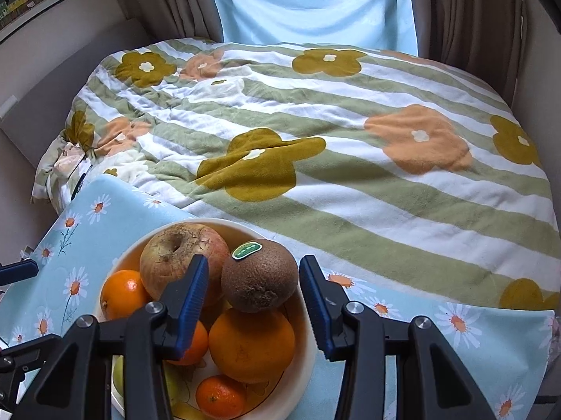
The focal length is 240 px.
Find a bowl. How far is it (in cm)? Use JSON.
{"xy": [274, 401], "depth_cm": 12.1}
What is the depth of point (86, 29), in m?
0.897
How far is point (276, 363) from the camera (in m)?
0.121
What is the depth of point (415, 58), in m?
0.660
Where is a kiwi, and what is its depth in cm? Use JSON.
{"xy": [256, 283], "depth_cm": 12.3}
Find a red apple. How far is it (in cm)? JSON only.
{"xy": [167, 254], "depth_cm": 15.7}
